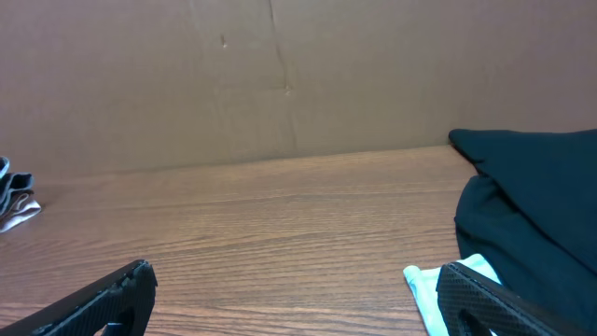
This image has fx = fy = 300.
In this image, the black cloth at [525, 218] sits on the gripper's right.
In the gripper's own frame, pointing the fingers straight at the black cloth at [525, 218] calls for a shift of 269 mm right and 131 mm down.
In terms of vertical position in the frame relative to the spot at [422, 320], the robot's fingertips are further up.
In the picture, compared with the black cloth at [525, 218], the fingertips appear lower.
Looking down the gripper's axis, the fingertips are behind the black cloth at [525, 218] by 226 mm.
